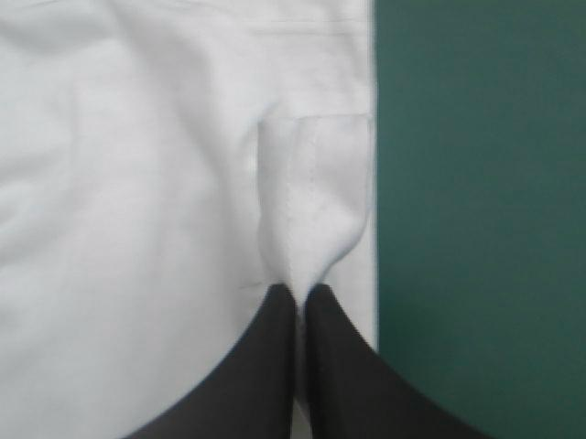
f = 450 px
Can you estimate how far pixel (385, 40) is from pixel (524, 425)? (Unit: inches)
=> 7.5 inches
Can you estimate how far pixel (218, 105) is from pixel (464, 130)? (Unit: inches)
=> 4.7 inches
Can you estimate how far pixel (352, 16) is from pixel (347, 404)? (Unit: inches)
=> 8.0 inches
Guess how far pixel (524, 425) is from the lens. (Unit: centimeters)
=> 20.1 centimeters
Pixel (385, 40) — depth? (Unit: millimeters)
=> 229 millimeters
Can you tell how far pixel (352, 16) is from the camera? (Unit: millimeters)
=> 229 millimeters
